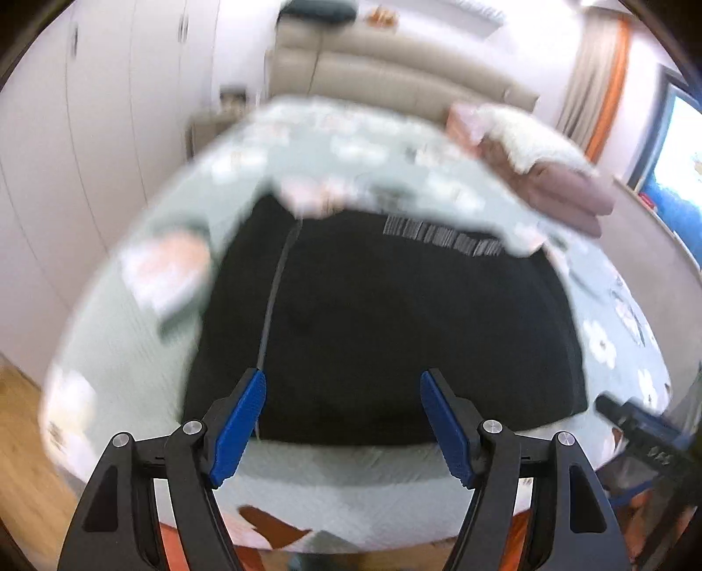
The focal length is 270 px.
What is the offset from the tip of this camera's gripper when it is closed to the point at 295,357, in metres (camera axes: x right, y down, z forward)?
(-0.043, 0.016, 0.095)

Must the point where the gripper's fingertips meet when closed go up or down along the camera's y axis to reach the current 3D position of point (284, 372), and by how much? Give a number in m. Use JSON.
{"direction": "down", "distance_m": 0.027}

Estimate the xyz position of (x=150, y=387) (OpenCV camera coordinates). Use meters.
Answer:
(-0.226, 0.103, 0.241)

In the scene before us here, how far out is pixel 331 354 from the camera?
231 millimetres

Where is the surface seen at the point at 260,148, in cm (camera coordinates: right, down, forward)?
(-25.2, -44.9, 68.8)

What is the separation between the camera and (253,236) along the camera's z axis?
12.17 inches

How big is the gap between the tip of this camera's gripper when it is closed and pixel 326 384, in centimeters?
9.6

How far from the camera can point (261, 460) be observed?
0.736 feet

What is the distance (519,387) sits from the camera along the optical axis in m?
0.249

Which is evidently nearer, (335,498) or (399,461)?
(335,498)

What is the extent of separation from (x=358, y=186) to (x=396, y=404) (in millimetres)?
532

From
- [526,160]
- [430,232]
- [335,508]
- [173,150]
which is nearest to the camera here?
[335,508]

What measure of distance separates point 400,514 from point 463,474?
0.219 meters

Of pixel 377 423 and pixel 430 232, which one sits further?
pixel 430 232

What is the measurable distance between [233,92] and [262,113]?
838 mm

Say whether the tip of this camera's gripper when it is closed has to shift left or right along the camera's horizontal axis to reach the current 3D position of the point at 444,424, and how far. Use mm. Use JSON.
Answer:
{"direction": "right", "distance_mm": 36}

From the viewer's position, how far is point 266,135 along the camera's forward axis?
0.771m

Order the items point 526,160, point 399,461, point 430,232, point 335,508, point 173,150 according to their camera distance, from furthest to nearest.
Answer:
point 173,150, point 526,160, point 430,232, point 399,461, point 335,508

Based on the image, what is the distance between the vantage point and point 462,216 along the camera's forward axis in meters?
0.625

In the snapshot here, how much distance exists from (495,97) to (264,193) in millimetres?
1959

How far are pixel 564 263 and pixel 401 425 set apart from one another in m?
0.752

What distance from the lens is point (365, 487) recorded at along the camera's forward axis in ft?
0.731

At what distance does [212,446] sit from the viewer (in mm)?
66

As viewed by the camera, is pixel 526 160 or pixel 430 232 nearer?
pixel 430 232

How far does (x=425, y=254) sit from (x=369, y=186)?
0.384m

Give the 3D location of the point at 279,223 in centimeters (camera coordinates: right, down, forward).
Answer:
(-8.6, -9.8, 33.4)

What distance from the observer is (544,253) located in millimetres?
400
